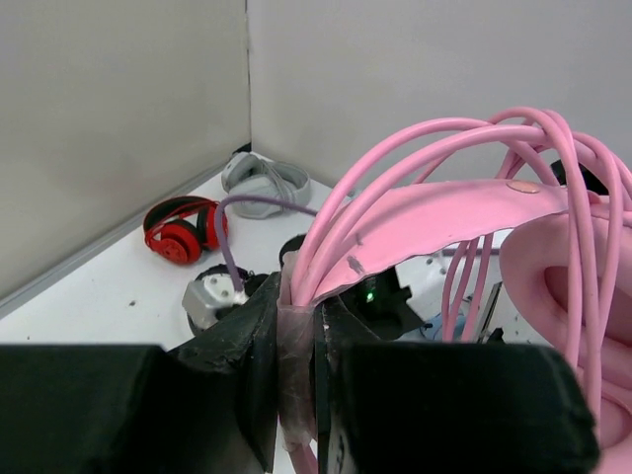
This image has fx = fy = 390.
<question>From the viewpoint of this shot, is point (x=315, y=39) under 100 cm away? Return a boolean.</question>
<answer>True</answer>
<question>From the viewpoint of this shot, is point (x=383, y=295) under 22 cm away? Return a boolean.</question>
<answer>False</answer>
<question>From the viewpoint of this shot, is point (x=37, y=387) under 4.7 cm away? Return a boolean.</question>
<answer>True</answer>
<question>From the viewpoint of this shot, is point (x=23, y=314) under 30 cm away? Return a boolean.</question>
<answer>False</answer>
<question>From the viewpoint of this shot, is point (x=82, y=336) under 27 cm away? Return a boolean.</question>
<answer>False</answer>
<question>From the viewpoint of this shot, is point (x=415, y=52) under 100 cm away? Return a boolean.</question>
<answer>True</answer>
